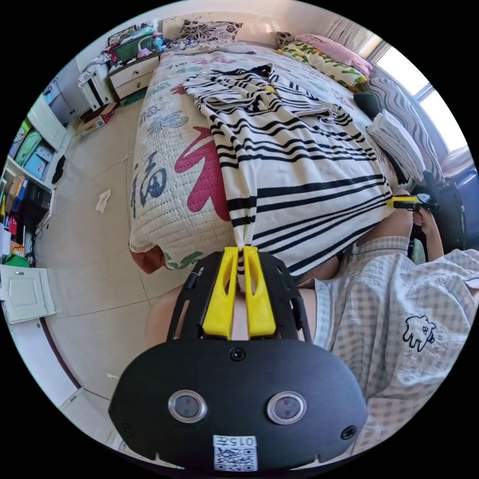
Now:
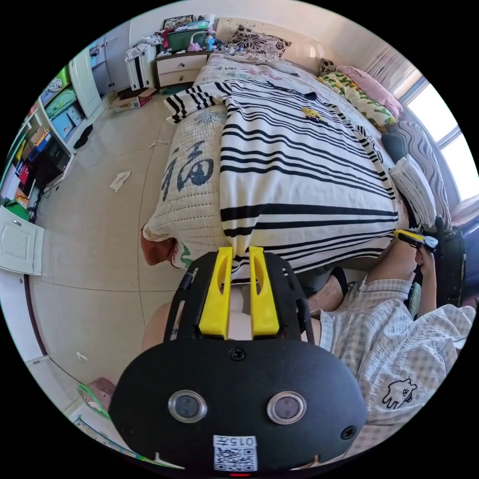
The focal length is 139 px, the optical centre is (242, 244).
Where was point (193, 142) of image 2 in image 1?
[148, 155]
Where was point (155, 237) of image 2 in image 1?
[141, 249]
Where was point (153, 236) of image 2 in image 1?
[139, 249]
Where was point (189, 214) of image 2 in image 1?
[156, 225]
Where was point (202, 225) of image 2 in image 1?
[170, 232]
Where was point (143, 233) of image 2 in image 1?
[130, 247]
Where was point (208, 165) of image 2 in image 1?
[162, 175]
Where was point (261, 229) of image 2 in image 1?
moved
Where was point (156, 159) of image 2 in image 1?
[132, 170]
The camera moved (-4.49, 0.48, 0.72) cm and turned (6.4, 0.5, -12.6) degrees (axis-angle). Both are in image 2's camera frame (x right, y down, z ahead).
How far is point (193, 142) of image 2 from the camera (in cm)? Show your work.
In image 1: (148, 155)
Lens distortion: too large to triangulate
Estimated depth: about 17.6 cm
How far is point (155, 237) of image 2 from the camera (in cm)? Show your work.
In image 1: (141, 249)
Lens distortion: too large to triangulate
Estimated depth: about 23.2 cm
